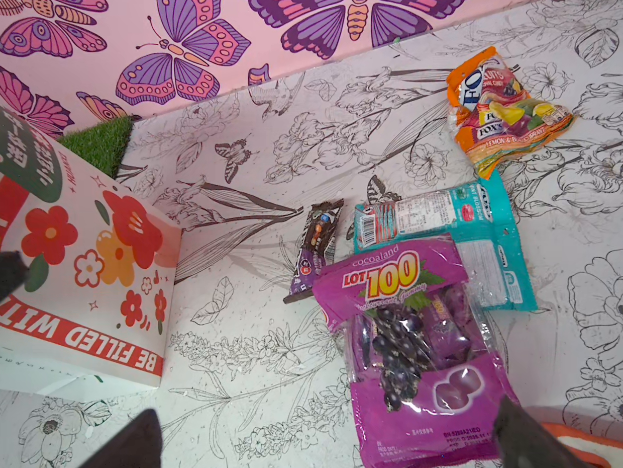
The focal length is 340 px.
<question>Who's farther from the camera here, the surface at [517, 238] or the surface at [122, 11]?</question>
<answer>surface at [122, 11]</answer>
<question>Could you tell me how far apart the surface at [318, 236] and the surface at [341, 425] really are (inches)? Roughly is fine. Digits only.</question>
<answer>7</answer>
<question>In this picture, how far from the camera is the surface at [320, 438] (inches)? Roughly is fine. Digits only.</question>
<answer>13</answer>
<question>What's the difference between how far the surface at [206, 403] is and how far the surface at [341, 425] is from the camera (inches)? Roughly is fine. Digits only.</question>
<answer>2</answer>
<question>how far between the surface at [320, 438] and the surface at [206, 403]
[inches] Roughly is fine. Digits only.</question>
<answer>5</answer>
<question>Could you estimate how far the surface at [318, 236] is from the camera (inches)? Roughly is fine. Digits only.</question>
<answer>15</answer>
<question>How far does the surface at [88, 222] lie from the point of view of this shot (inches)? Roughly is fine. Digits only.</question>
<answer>13</answer>
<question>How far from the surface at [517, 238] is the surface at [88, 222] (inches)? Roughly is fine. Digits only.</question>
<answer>16</answer>
